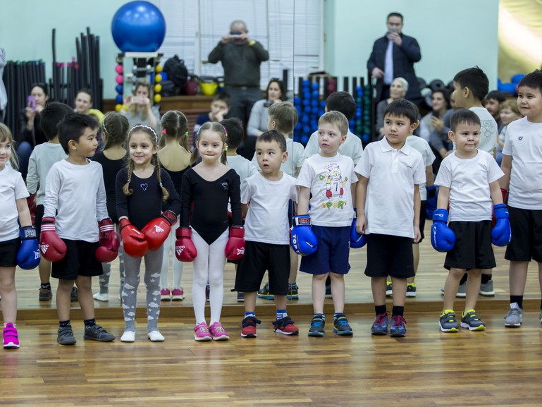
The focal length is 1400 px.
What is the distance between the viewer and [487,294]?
8.45 meters

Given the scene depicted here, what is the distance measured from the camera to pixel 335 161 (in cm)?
730

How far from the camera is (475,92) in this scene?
322 inches

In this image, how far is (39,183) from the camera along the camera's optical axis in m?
7.91

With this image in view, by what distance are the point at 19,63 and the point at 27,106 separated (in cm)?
214

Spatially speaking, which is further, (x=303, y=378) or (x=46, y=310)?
(x=46, y=310)

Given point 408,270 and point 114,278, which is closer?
point 408,270

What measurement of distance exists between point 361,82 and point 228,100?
476 centimetres

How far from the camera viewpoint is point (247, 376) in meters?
6.01

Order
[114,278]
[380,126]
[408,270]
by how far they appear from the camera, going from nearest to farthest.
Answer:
[408,270] < [114,278] < [380,126]

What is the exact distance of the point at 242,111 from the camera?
38.8ft

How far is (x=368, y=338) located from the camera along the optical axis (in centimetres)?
713

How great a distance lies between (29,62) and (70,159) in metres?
5.55

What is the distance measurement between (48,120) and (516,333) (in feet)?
9.23

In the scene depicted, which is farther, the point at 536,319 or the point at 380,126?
the point at 380,126

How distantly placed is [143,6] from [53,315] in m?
7.83

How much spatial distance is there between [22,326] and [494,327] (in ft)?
8.30

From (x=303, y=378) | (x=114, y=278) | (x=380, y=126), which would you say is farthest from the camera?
(x=380, y=126)

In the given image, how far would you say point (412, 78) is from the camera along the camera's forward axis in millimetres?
15790

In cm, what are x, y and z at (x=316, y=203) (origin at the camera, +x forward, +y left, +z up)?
(725, -23, 0)

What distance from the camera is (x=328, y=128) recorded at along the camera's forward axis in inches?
283

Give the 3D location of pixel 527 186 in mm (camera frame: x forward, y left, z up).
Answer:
(7528, -1380, 91)

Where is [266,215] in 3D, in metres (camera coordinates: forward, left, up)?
(7.20, 0.02, -0.06)
